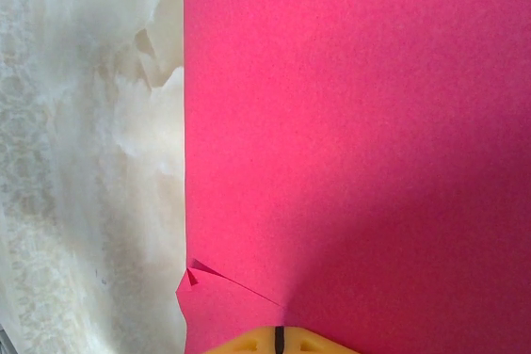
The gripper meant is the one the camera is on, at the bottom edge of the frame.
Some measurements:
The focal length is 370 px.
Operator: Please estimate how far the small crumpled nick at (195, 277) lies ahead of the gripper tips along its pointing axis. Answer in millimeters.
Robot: 32 millimeters
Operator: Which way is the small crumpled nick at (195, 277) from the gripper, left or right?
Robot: Left
